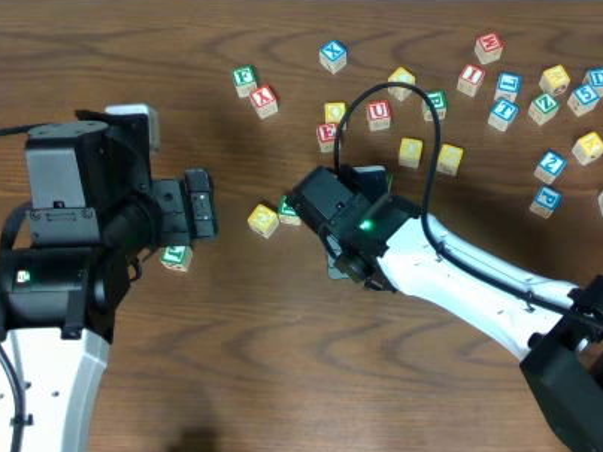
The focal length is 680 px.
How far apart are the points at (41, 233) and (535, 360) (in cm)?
36.6
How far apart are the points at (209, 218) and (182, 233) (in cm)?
3.0
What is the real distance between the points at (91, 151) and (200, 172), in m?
0.141
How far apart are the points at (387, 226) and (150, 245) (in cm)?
22.2
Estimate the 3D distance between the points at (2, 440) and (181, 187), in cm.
26.5
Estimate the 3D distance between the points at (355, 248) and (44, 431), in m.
0.295
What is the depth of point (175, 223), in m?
0.626
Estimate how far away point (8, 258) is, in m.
0.464
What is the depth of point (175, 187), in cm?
61.3
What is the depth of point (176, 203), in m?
0.619
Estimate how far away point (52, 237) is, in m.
0.502
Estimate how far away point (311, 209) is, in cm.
69.7
